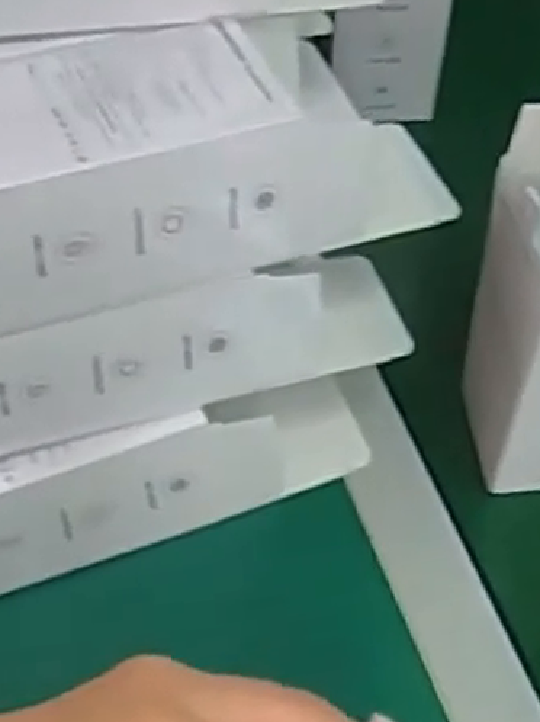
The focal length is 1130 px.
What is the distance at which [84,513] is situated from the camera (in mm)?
527

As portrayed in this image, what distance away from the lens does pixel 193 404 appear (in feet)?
1.71

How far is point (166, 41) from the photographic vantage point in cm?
46.6

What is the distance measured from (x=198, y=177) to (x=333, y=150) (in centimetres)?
5.9

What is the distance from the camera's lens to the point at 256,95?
45.5 centimetres

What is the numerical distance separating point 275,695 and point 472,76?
0.67m

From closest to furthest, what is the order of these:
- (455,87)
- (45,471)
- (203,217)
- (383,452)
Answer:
1. (203,217)
2. (45,471)
3. (383,452)
4. (455,87)

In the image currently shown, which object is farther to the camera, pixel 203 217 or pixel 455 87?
pixel 455 87

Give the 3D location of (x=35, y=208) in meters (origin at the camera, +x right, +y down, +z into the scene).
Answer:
(-0.085, -0.056, 0.415)

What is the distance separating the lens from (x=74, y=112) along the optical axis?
43.6cm

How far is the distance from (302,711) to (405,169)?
257 mm

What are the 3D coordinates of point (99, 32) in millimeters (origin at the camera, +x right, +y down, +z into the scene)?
(-70, -135, 463)

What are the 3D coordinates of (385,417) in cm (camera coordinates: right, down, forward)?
(6.5, 3.2, 63.5)

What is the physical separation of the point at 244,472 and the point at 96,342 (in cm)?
11.2

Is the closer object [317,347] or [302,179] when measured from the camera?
[302,179]

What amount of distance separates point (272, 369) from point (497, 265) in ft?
0.38

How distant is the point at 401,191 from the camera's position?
489mm

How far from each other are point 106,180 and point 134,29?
82mm

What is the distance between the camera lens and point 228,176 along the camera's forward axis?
445mm

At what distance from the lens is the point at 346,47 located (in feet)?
2.27

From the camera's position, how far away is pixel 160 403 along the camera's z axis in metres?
0.51

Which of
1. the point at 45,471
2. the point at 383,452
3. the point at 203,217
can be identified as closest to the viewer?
the point at 203,217
